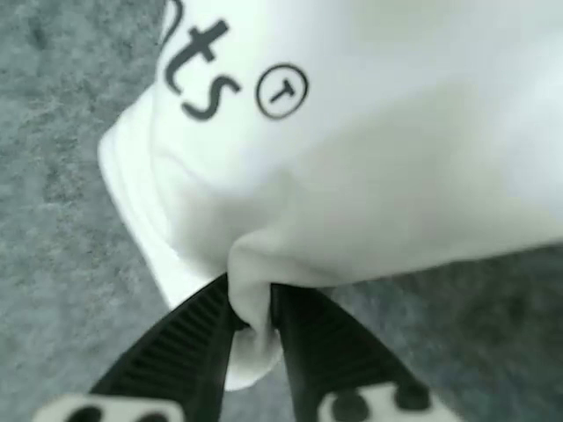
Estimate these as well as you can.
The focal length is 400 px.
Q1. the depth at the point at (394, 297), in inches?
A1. 5.2 in

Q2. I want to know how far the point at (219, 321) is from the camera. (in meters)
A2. 0.104 m

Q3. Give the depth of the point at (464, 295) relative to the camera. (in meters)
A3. 0.131 m

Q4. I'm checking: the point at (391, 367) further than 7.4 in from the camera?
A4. no

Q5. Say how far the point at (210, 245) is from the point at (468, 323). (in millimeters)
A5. 88 mm

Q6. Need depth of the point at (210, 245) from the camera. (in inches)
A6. 4.9 in

